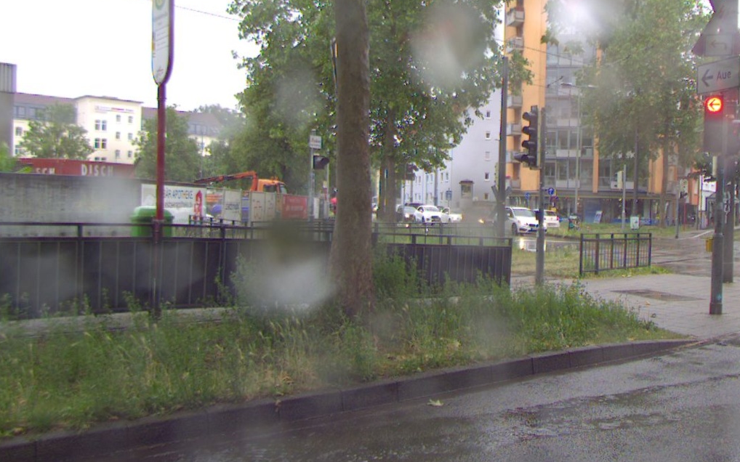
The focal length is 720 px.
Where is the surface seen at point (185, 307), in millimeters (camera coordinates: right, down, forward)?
(-1805, 724, 7348)

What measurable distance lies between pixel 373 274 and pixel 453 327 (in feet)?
3.30

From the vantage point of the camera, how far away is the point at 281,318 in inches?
259

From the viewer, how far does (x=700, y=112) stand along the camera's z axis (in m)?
10.2

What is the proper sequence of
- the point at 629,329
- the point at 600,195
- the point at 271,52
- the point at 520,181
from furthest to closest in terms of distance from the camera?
the point at 520,181
the point at 600,195
the point at 271,52
the point at 629,329

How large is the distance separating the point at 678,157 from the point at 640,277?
184 inches

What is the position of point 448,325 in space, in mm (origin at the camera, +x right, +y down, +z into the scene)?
(807, 907, 7178)

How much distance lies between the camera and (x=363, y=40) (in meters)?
7.24

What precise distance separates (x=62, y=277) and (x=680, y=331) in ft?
22.1

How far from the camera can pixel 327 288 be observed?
6.96 metres

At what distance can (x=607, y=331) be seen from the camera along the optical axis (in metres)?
7.98

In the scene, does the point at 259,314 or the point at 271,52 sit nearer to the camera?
the point at 259,314

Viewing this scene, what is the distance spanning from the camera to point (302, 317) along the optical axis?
270 inches

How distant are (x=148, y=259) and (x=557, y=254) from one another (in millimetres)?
15309

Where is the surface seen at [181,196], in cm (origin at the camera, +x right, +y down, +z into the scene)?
(-601, -110, 2384)

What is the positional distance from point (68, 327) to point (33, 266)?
0.67 meters

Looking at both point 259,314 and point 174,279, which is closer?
point 259,314

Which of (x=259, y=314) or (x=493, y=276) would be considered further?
(x=493, y=276)

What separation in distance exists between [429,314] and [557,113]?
61.4 m

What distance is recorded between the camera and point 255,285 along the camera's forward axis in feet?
21.3

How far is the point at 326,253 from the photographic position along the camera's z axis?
7.12m

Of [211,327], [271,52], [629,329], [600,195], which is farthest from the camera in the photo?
[600,195]

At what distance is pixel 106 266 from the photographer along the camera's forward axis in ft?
24.0
